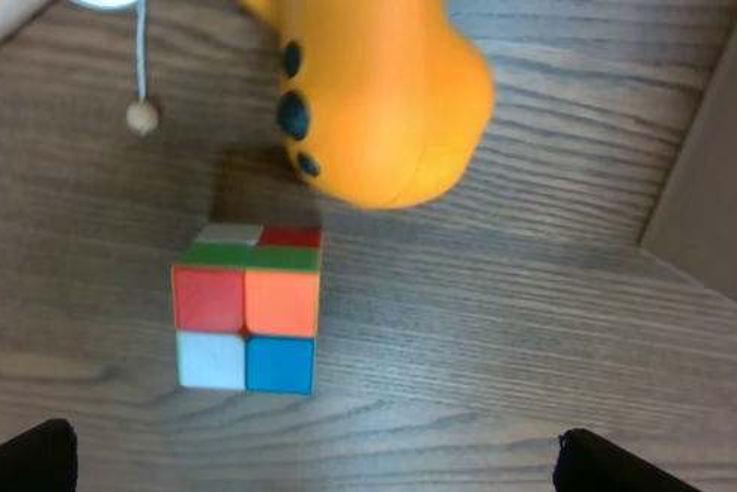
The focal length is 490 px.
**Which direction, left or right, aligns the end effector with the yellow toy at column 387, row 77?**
Right, that's it.

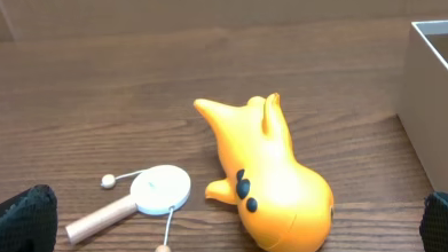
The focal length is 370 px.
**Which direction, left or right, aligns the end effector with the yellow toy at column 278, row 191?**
Right, that's it.

